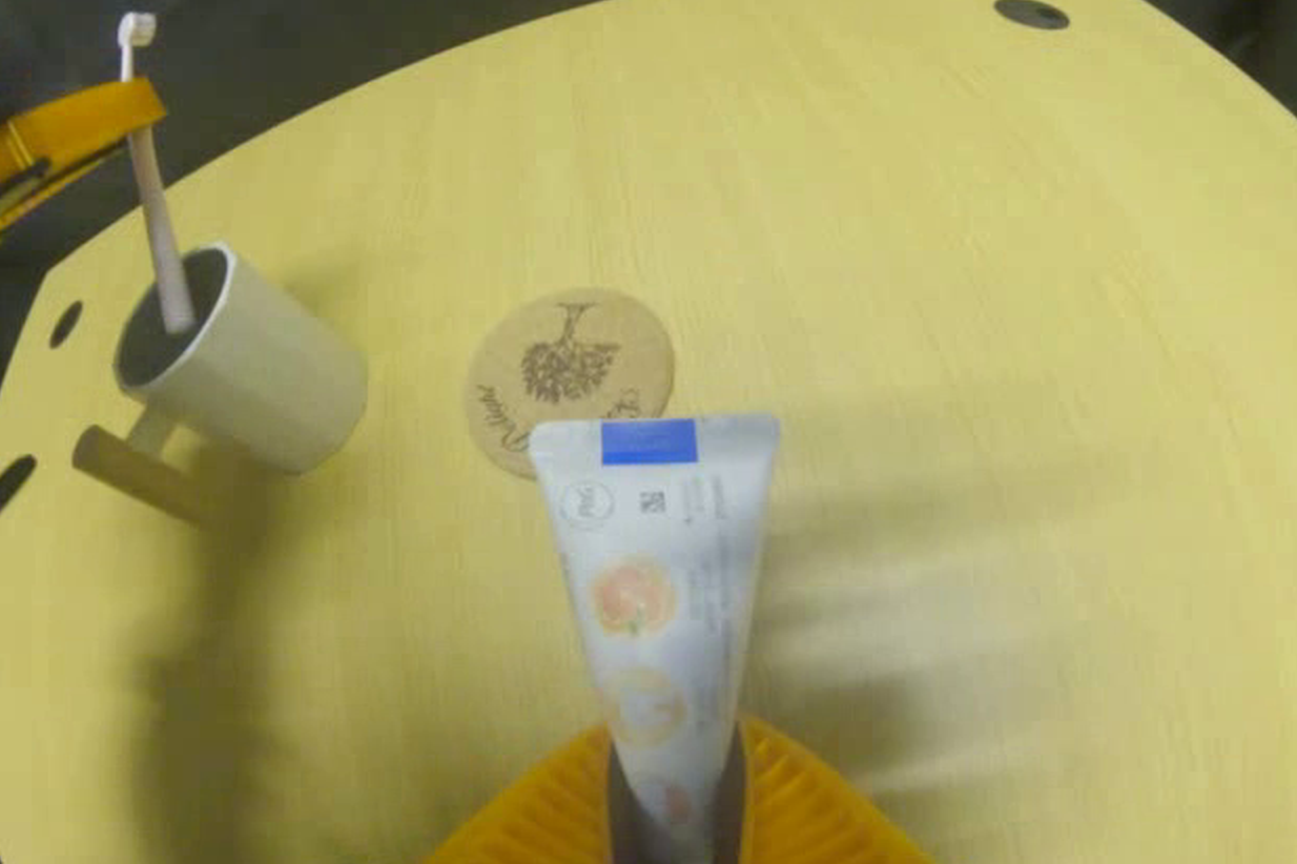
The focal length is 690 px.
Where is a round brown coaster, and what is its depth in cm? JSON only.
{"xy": [572, 358], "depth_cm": 25.2}
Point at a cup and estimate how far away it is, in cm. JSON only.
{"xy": [255, 379], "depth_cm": 21.1}
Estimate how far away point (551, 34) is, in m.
0.412
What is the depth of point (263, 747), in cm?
21.9
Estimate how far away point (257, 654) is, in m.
0.235
